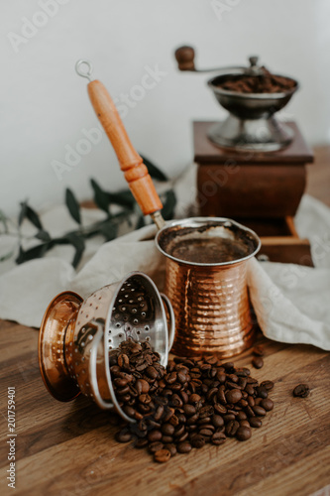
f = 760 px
What gripper opening do I need for the coffee grinder at <253, 158> in cm? Roughly is fine.
Answer:
9
The coffee grinder at <253, 158> — real length in cm? Roughly is fine.
Answer:
20
Looking at the perforated strainer bowl at <98, 335>, how wide is it in cm? Roughly is fine.
Answer:
10
Estimate, in the real 3D scene, the distance from the pile of coffee beans at <183, 400> to the coffee grinder at <253, 158>. Answer in cm. Roughly is fine.
Answer:
23
